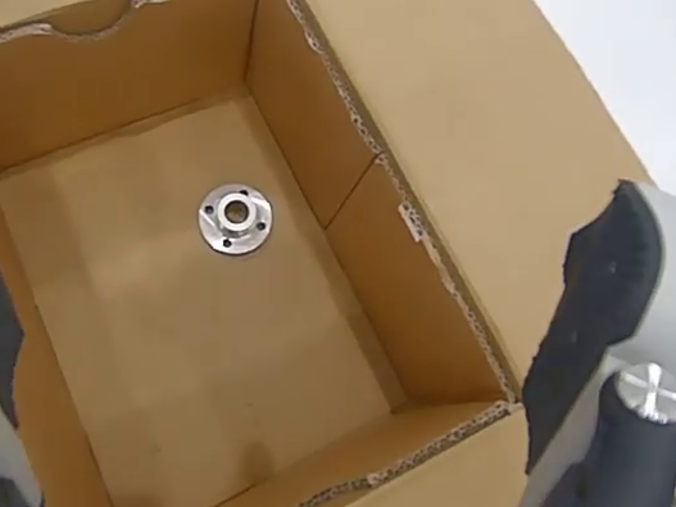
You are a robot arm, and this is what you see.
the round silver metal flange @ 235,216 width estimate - 2.2 in.
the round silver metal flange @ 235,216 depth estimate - 18.7 in.
